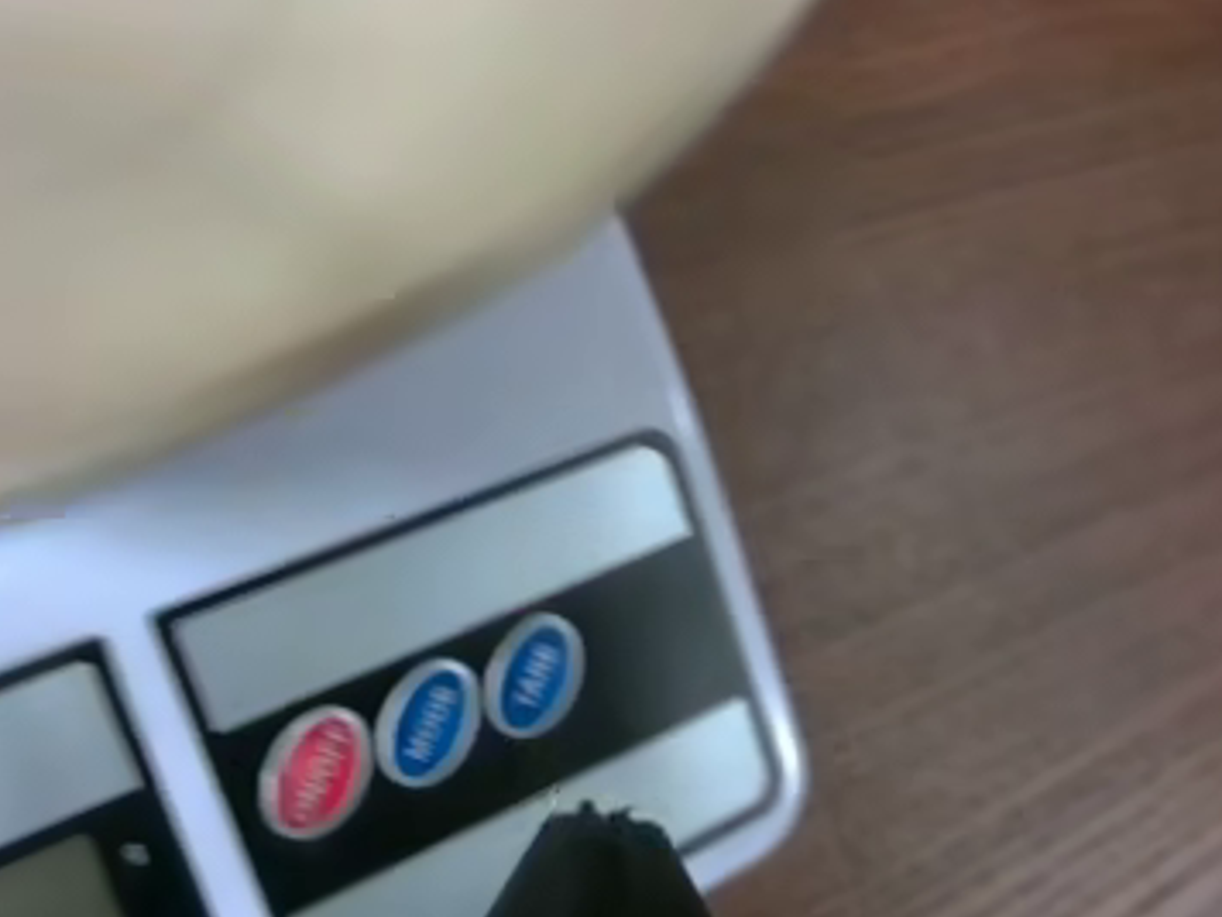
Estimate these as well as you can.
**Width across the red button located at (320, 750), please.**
1.2 cm

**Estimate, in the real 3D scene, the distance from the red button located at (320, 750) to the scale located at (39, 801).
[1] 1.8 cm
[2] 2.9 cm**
[2] 2.9 cm

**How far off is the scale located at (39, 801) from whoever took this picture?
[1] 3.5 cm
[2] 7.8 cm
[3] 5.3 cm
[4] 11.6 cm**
[4] 11.6 cm

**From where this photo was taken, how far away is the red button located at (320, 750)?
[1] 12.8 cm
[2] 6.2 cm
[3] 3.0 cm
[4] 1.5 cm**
[1] 12.8 cm

